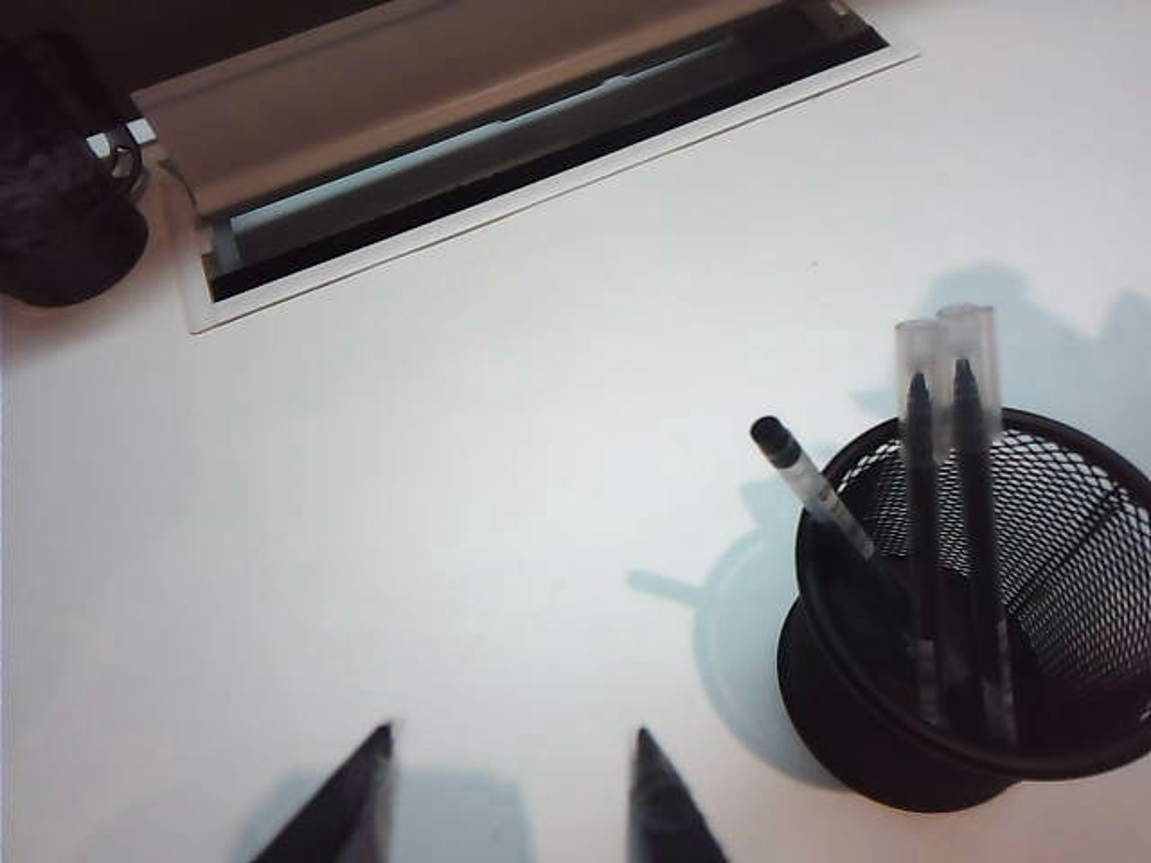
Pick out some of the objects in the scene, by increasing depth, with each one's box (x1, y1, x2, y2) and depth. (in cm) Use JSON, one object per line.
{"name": "black mesh pen holder", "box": [777, 410, 1151, 811], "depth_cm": 21.8}
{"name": "black mug", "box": [0, 34, 147, 306], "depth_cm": 37.8}

